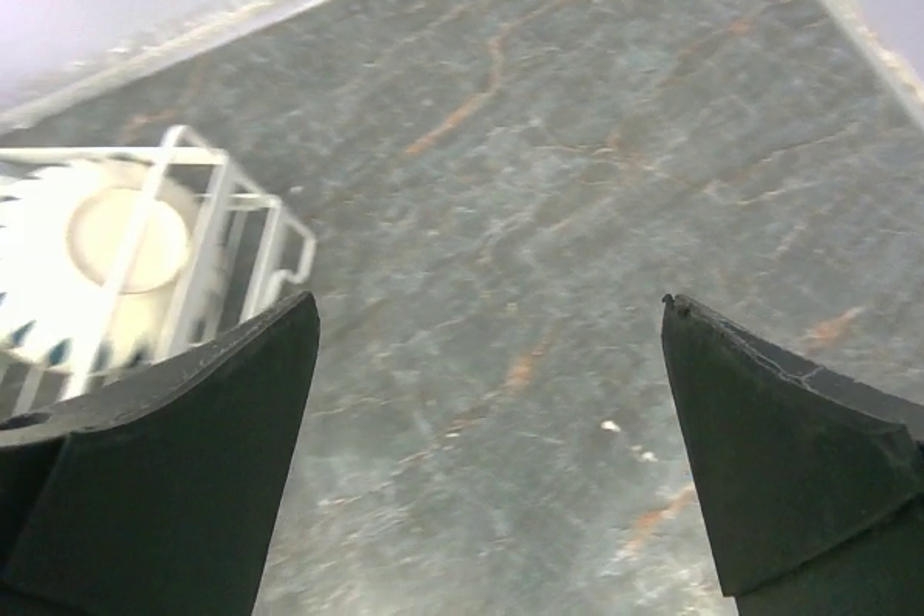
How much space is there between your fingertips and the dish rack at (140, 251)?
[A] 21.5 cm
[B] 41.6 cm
[A]
